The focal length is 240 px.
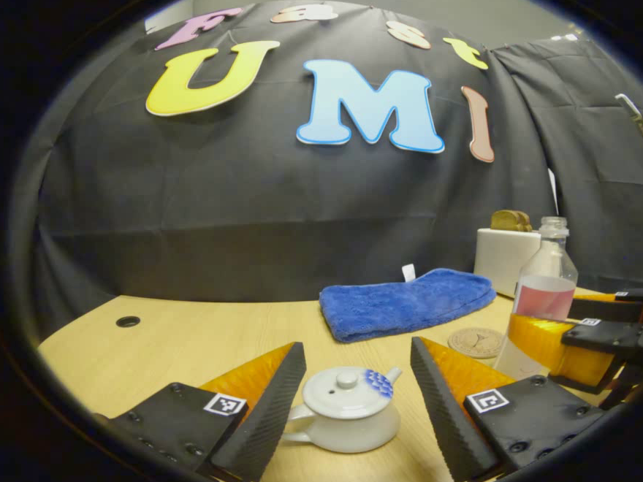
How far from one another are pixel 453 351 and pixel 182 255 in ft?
1.69

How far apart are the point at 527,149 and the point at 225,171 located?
39.87 inches

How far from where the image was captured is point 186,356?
0.26m

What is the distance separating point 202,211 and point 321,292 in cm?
31.6

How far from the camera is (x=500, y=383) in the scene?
0.202ft

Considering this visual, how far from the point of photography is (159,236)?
1.418ft

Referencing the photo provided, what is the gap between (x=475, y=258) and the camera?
0.53m

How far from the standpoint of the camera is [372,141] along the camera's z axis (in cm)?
49.9

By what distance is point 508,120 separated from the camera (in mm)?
554

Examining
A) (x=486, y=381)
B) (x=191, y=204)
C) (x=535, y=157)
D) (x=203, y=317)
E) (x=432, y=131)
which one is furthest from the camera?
(x=535, y=157)

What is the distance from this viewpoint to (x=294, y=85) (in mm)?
458

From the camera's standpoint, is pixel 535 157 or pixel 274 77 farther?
pixel 535 157

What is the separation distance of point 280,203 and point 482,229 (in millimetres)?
509

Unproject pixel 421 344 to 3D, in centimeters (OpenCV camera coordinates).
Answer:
(5.9, 7.2, 12.0)

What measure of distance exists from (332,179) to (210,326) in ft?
1.37

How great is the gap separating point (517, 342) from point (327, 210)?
0.43 meters

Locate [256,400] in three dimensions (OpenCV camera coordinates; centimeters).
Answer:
(-3.1, 7.5, 7.4)

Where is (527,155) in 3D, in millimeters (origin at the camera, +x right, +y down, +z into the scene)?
(758, -379, 568)

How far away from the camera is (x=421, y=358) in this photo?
0.10 metres

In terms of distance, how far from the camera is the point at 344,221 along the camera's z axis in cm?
50.4

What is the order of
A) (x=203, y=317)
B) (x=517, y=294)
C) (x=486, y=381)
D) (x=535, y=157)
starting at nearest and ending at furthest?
(x=486, y=381) → (x=517, y=294) → (x=203, y=317) → (x=535, y=157)

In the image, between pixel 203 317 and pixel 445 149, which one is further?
pixel 445 149

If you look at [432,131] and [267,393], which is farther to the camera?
[432,131]
